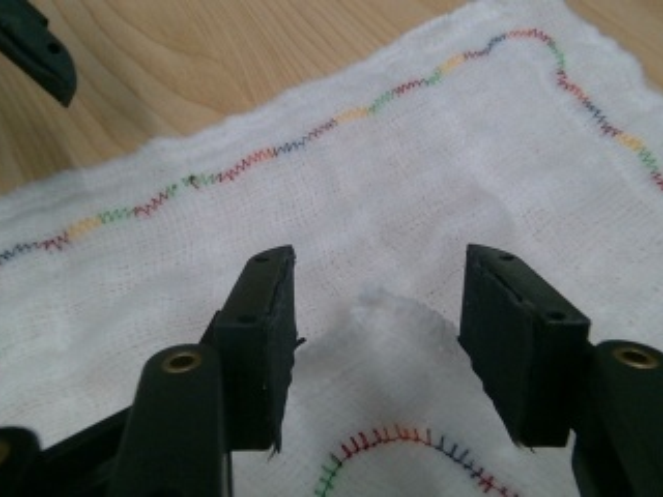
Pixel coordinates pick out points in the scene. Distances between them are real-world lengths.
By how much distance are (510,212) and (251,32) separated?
0.447 feet

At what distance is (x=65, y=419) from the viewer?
0.12m

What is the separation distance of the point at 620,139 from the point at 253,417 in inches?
6.77

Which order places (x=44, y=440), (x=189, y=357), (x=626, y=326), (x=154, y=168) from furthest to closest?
(x=154, y=168) > (x=626, y=326) > (x=44, y=440) > (x=189, y=357)

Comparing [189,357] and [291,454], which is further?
[291,454]

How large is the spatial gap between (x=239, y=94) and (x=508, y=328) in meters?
0.14

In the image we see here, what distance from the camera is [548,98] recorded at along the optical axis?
0.590ft

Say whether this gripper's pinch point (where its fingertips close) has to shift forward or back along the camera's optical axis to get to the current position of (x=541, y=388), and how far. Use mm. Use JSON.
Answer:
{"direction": "back", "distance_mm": 42}

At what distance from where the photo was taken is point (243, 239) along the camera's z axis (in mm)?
149

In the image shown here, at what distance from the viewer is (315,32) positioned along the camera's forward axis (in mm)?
200

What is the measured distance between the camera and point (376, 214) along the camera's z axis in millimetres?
154

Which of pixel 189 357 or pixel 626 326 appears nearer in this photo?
pixel 189 357

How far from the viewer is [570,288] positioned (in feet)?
0.46

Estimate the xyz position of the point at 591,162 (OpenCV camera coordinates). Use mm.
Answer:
(96, -32, 164)

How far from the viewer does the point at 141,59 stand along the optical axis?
191 millimetres

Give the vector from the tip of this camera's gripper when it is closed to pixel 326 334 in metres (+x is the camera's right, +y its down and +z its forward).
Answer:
(-0.013, 0.016, 0.019)

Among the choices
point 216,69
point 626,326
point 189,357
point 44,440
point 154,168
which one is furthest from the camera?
point 216,69

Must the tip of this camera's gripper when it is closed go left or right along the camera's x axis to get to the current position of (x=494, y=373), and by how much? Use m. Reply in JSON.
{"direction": "right", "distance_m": 0.019}

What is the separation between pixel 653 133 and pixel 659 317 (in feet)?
0.26

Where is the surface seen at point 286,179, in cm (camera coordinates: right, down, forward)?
(-1.6, -2.5, 16.1)

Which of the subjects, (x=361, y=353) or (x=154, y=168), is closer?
(x=361, y=353)

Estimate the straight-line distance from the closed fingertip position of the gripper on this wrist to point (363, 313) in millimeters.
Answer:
23

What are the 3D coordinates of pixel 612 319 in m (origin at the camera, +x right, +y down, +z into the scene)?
(0.086, 0.022, 0.135)

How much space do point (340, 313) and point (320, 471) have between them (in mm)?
43

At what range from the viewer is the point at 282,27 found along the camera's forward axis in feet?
0.66

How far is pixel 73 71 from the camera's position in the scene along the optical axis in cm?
13.4

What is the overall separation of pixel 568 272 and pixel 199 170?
5.12 inches
